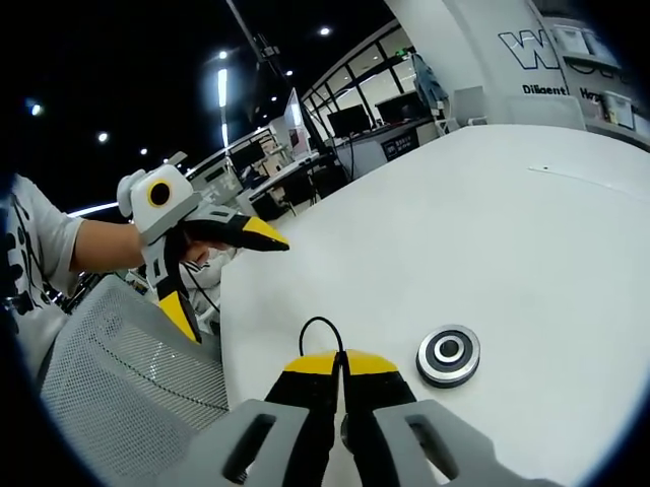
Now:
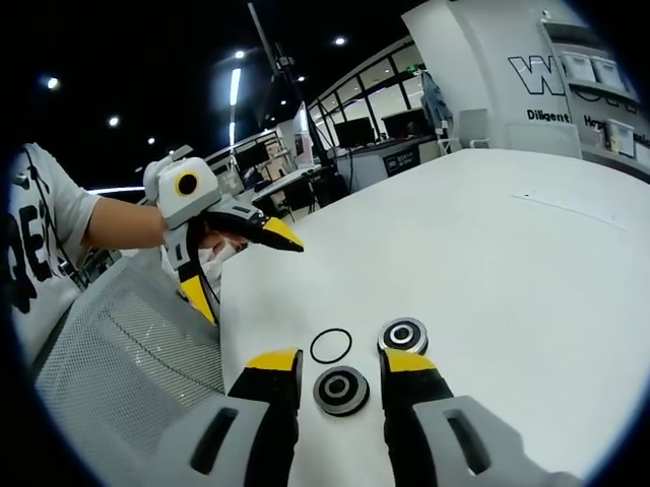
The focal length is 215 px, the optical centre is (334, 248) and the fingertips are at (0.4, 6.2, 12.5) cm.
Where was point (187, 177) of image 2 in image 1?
[158, 186]
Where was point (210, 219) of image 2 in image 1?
[189, 229]
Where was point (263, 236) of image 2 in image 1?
[245, 239]
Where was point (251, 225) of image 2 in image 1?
[231, 229]
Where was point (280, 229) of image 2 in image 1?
[262, 229]
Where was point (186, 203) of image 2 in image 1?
[161, 214]
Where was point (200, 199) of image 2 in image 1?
[175, 208]
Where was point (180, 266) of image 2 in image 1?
[158, 282]
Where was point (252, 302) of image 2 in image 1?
[251, 312]
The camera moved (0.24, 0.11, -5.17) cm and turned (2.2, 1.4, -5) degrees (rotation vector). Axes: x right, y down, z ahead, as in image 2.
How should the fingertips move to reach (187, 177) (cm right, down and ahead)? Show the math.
Match in image 1: (158, 186)
Lens distortion: too large to triangulate
Depth by eye ≈ 17.8 cm
Right of the camera ≈ -15.5 cm
Down from the camera ≈ -7.6 cm
Offset = (right, down, depth) - fingertips = (-15.5, -7.6, 17.8) - (0.4, 6.2, 12.5) = (-15.9, -13.8, 5.3) cm
Between the fingers? no
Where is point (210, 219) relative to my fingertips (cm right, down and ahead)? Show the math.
Match in image 1: (189, 229)
Lens distortion: too large to triangulate
Depth by eye ≈ 22.6 cm
Right of the camera ≈ -14.9 cm
Down from the camera ≈ -3.5 cm
Offset = (right, down, depth) - fingertips = (-14.9, -3.5, 22.6) - (0.4, 6.2, 12.5) = (-15.3, -9.7, 10.1) cm
Between the fingers? no
